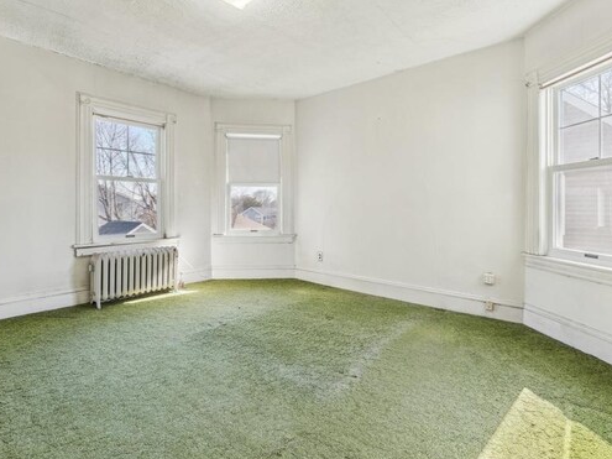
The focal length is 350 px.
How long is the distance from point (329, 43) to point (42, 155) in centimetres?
310

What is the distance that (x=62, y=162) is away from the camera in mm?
3666

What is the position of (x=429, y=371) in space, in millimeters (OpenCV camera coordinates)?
(811, 932, 2319)

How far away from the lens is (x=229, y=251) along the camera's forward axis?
5144 mm

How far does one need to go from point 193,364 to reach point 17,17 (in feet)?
10.4

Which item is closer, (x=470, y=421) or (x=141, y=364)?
(x=470, y=421)

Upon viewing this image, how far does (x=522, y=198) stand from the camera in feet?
10.7

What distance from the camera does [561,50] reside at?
2784 mm

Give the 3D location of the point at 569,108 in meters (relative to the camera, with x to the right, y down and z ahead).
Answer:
(2.17, -1.00, 2.87)

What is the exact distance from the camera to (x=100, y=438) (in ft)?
5.30

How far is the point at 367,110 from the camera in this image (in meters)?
4.37

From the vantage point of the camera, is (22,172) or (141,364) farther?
(22,172)

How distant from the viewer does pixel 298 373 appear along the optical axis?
2.28 meters

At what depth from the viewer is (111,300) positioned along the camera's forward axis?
3.96 metres

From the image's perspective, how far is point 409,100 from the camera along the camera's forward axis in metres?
3.97

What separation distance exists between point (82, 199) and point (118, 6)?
2057mm

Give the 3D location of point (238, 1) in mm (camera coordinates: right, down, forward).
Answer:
(-507, -1695, 2552)

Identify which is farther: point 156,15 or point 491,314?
point 491,314

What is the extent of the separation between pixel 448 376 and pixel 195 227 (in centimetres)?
376

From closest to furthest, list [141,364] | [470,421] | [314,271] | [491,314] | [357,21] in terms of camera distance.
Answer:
[470,421] → [141,364] → [357,21] → [491,314] → [314,271]

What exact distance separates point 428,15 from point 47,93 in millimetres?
3743

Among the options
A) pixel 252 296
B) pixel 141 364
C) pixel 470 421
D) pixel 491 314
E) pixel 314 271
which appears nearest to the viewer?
pixel 470 421

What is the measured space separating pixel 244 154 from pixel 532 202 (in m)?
3.66
